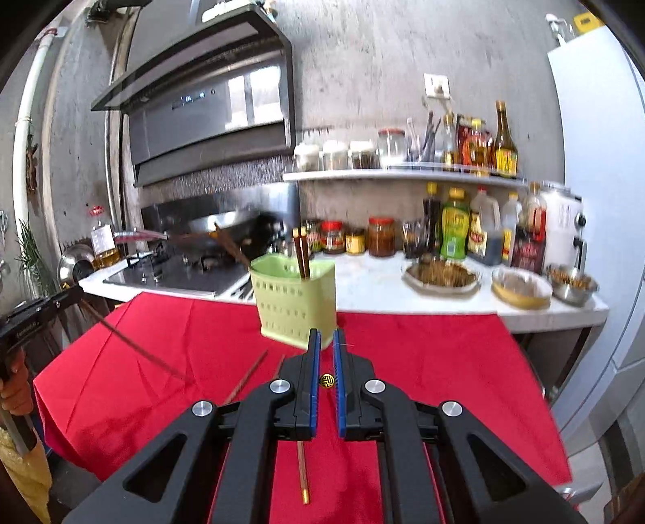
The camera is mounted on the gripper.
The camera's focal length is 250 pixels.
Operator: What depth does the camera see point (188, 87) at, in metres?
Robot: 0.758 metres
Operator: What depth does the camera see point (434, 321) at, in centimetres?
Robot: 45.6 centimetres
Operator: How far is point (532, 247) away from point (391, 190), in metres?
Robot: 0.516 metres
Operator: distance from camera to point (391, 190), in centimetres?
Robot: 83.3 centimetres
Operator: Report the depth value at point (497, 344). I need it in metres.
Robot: 0.358 metres
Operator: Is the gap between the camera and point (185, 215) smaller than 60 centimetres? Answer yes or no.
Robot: no
